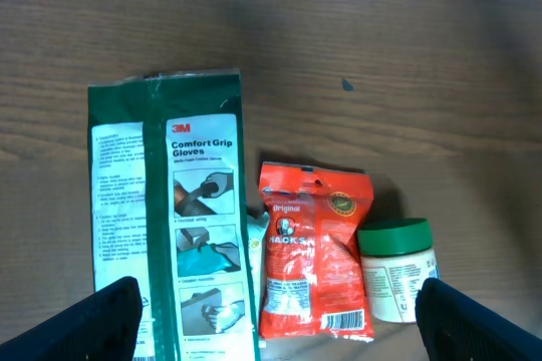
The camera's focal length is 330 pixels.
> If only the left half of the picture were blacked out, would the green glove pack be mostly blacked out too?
yes
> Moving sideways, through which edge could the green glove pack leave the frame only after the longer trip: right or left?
right
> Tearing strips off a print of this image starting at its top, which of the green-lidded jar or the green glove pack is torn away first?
the green glove pack
